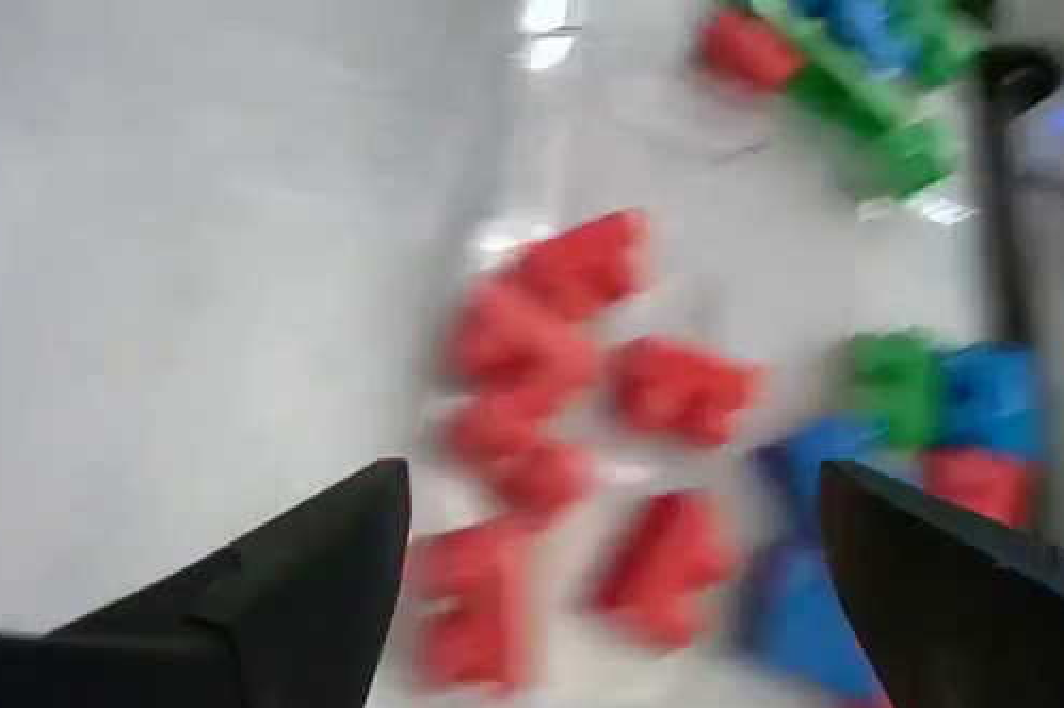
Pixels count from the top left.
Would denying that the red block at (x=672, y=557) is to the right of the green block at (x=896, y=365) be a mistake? no
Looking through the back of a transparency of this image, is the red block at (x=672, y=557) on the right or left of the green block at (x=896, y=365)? right
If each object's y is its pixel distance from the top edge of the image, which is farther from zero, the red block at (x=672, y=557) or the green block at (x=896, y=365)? the red block
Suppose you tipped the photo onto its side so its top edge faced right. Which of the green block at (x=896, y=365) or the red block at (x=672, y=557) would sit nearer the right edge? the green block
